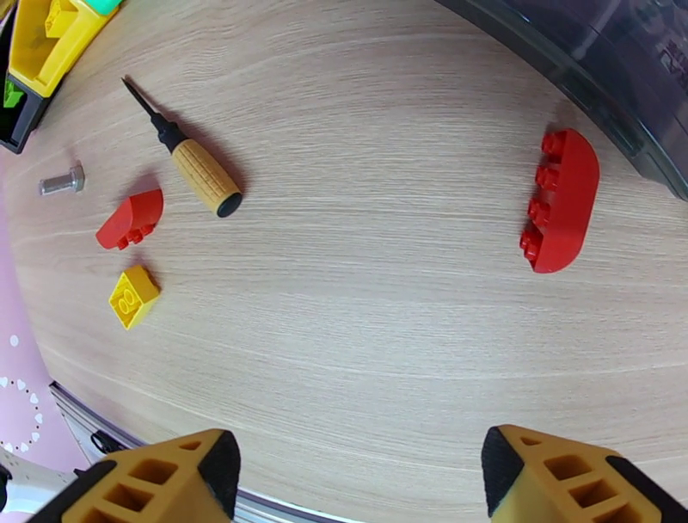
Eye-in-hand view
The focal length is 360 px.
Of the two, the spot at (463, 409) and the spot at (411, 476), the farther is the spot at (411, 476).
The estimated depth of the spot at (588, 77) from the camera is 0.091 meters.
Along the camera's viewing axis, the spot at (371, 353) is 0.214 meters out.
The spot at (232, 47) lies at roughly 0.178 meters from the camera.
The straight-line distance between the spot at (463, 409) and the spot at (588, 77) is 0.195 meters.
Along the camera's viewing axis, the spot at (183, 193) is 0.221 meters out.
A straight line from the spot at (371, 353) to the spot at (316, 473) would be 0.142 meters long.
